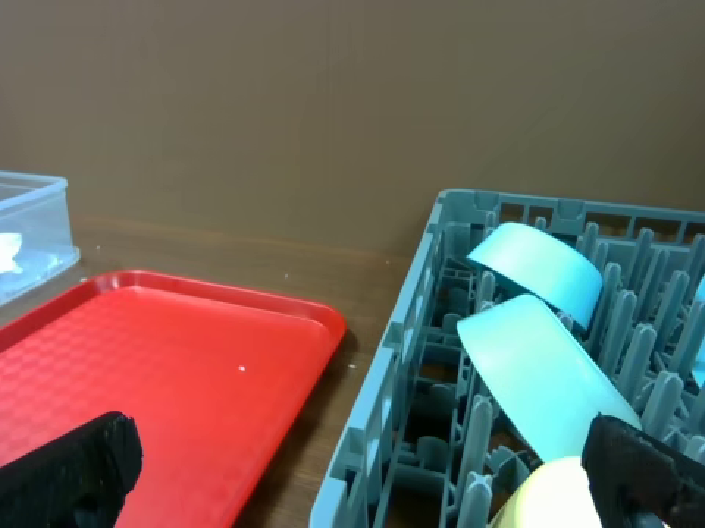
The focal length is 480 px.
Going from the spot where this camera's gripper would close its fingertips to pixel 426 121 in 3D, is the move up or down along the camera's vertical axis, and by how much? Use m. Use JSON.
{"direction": "up", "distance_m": 0.204}

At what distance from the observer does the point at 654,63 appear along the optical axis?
475mm

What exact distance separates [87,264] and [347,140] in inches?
14.16

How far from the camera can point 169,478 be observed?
0.308 meters

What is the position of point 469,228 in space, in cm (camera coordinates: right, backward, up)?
(14.3, -58.2, 4.4)

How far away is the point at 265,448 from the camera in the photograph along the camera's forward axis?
0.328m

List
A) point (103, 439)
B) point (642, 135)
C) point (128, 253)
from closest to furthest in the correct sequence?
1. point (103, 439)
2. point (642, 135)
3. point (128, 253)

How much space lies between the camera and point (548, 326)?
0.247m

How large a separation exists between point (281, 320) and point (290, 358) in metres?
0.066

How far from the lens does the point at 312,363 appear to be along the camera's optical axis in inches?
16.60

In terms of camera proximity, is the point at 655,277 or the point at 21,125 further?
the point at 21,125

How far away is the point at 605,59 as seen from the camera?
19.12 inches

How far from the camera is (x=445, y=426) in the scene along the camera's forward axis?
34.9 cm

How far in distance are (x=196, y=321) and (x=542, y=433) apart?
0.353m

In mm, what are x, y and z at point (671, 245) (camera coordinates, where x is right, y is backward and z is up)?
(362, -530, 21)

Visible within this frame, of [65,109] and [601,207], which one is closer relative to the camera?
[601,207]

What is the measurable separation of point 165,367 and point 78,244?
34.2 cm

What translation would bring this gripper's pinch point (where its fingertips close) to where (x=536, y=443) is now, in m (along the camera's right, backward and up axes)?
(0.087, -0.131, -0.052)

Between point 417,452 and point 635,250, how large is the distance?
358 mm

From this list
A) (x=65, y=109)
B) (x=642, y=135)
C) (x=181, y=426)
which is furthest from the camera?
(x=65, y=109)

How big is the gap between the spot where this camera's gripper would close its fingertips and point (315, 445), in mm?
263

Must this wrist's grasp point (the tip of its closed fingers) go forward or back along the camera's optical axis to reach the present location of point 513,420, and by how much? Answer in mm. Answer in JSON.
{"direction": "forward", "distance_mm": 136}

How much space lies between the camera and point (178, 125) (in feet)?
2.140

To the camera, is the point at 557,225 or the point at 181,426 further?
the point at 557,225

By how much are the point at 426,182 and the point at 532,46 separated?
0.615 feet

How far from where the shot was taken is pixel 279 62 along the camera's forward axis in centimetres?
57.9

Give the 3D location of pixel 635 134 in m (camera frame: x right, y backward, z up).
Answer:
(0.306, -0.506, 0.140)
